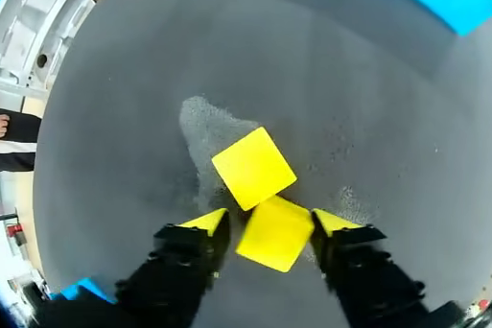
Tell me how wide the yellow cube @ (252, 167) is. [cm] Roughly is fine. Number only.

3

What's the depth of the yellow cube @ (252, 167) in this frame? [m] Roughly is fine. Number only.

0.09

